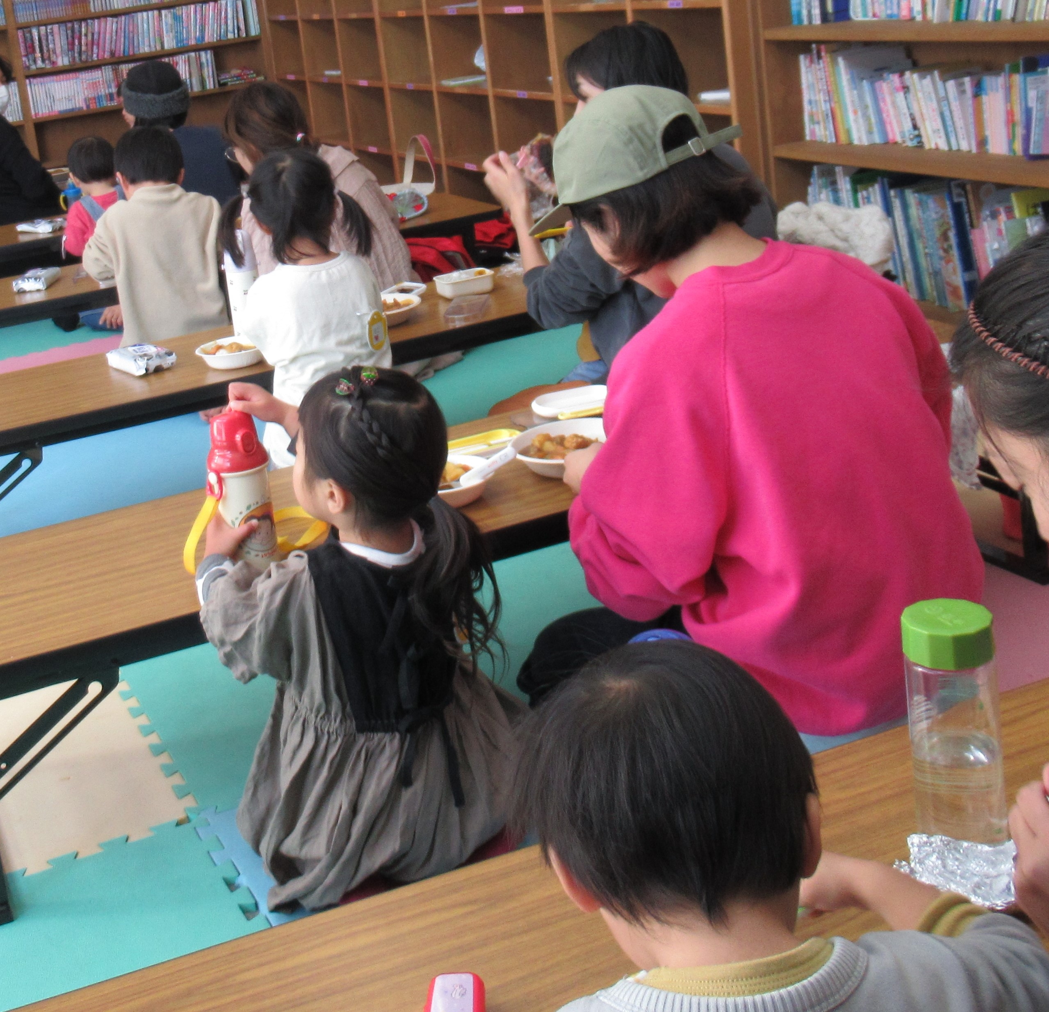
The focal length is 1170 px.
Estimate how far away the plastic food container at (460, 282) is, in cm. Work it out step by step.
Edges: (435, 286), (493, 278)
Actual size ~ 15.8 cm
Size in pixels = sqrt((493 - 435)**2 + (286 - 278)**2) = 59 px
Depth = focal length * actual size / size in pixels = 1170 * 15.8 / 59 = 313.3 cm
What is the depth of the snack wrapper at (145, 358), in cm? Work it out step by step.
Edges: (109, 365), (175, 353)
Actual size ~ 16.0 cm
Size in pixels = sqrt((175 - 109)**2 + (365 - 353)**2) = 67 px
Depth = focal length * actual size / size in pixels = 1170 * 16.0 / 67 = 279.4 cm
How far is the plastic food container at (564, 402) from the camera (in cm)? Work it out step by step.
Edges: (532, 409), (606, 396)
Actual size ~ 13.8 cm
Size in pixels = sqrt((606 - 532)**2 + (409 - 396)**2) = 75 px
Depth = focal length * actual size / size in pixels = 1170 * 13.8 / 75 = 215.3 cm
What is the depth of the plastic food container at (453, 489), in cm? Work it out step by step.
Edges: (457, 454), (457, 508)
Actual size ~ 8.3 cm
Size in pixels = 508 - 454 = 54 px
Depth = focal length * actual size / size in pixels = 1170 * 8.3 / 54 = 179.8 cm
